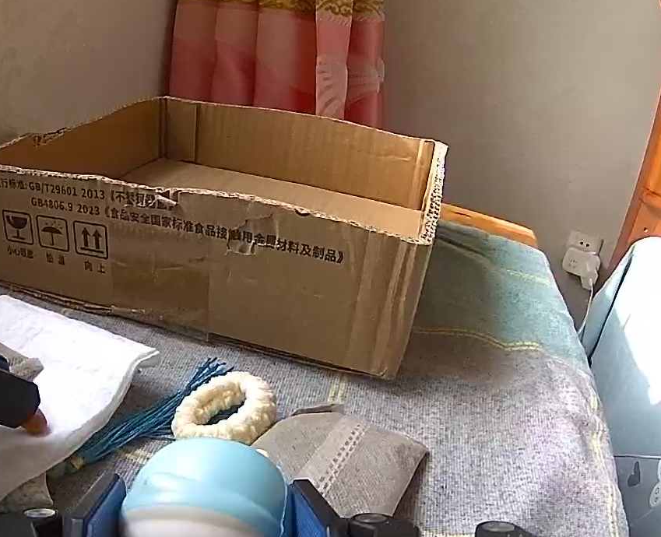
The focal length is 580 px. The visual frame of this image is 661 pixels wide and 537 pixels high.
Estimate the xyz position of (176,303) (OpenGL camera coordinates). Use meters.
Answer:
(-0.077, -0.017, -0.283)

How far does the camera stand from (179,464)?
0.414ft

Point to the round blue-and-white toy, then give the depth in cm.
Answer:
(204,523), 11.4 cm

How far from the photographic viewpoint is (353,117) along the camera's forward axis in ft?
3.424

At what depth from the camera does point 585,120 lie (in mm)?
1183

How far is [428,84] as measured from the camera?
4.041 feet

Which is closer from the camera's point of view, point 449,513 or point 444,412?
point 449,513

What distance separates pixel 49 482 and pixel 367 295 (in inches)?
6.12

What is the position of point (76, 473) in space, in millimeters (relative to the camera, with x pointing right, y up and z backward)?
(-96, -78, -197)

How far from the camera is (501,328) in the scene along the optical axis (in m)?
0.353

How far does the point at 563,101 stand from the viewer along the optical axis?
3.873ft

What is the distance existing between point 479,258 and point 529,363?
14.0cm

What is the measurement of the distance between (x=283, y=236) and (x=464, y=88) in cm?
108.7

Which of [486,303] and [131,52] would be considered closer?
[486,303]

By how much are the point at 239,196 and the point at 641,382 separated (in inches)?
32.81

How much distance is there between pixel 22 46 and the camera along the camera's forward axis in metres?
0.558

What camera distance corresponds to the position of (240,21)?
0.865m
